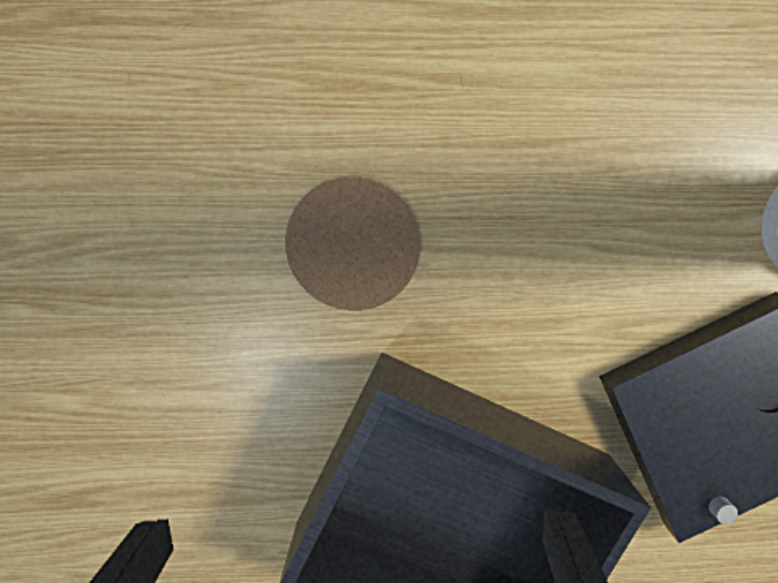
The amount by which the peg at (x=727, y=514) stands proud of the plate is 1.2 centimetres.
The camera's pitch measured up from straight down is 12°.
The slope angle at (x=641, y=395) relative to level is 0°.
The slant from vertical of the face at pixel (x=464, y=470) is 90°.
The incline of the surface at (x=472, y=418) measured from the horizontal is 90°.
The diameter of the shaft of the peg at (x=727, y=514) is 1.6 centimetres.
